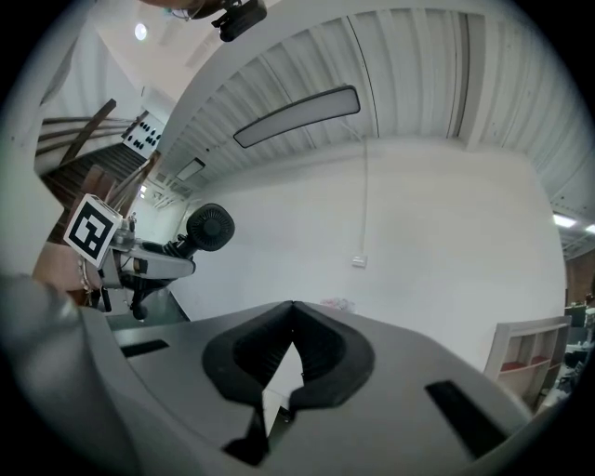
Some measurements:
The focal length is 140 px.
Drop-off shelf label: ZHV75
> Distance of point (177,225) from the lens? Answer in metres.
3.3 metres
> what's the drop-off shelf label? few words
Shelf label ZHV75
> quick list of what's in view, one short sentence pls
A gripper's jaws, a second device with a black-and-white square marker, a round black fan-like object, a ceiling light, a white wall and a shelf unit.
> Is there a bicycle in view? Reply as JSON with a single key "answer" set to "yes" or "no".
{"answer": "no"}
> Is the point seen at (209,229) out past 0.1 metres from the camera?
yep
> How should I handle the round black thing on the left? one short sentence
Hold it by its narrower part and avoid pressing on the ridged round face.
